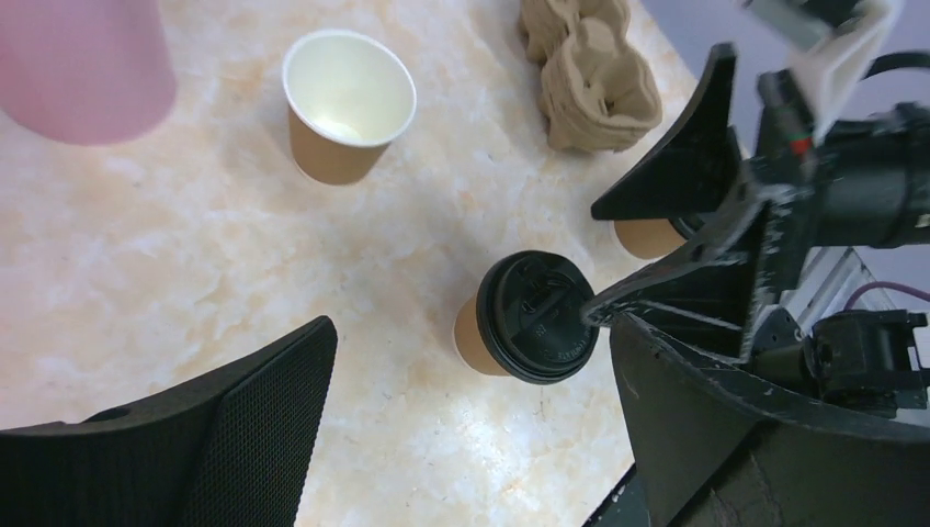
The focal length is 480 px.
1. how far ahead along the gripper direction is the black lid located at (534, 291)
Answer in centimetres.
Around 11.1cm.
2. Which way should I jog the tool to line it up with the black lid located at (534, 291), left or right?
Right.
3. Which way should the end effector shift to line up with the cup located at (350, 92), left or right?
Left.
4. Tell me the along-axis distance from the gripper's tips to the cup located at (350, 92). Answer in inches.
Around 10.1in.
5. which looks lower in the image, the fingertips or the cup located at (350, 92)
The fingertips.
